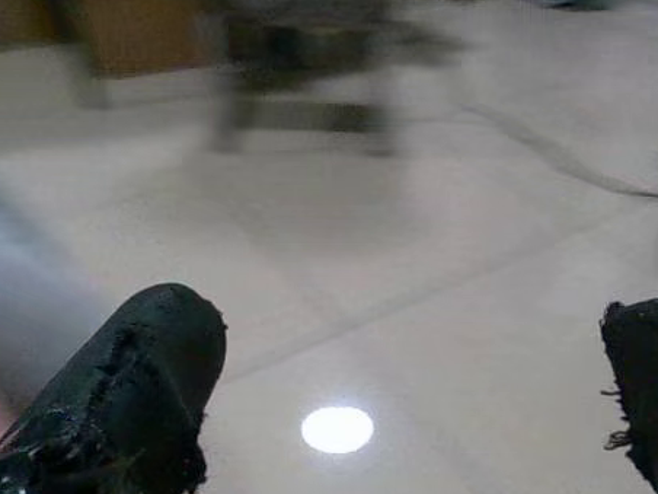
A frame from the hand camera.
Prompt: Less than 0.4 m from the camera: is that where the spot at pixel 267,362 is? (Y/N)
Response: N.

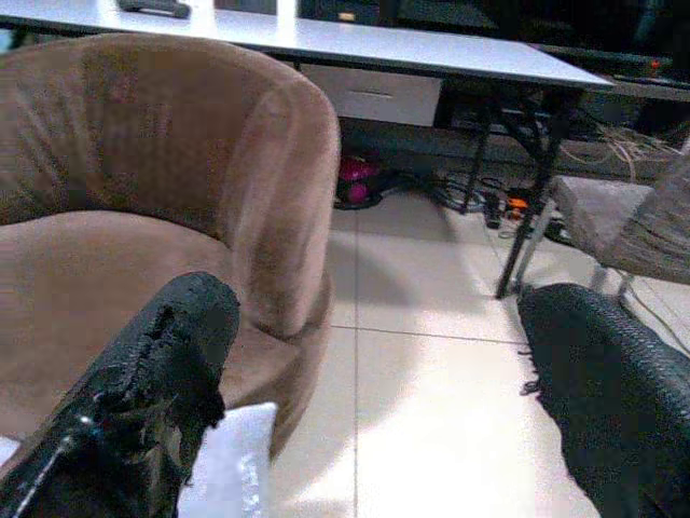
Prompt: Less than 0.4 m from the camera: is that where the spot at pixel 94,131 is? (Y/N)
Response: N.

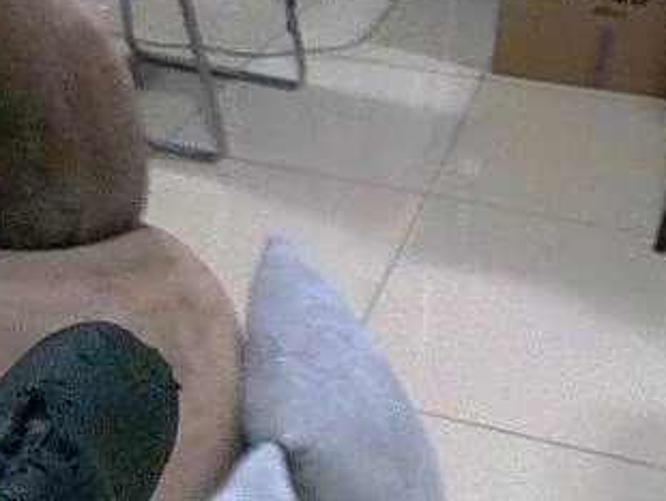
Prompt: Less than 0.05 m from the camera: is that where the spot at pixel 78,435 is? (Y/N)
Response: N.

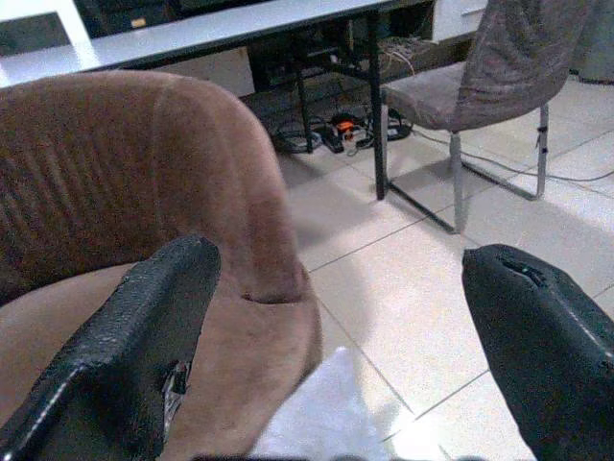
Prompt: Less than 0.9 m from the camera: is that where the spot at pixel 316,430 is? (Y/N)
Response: Y.

